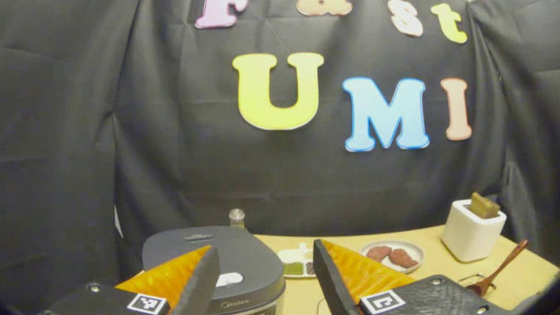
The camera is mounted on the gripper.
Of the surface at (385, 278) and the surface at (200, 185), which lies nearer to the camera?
The surface at (385, 278).

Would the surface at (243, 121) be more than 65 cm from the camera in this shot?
Yes.

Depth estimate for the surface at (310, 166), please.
84.1 cm.

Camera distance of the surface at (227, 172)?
85.7 cm.

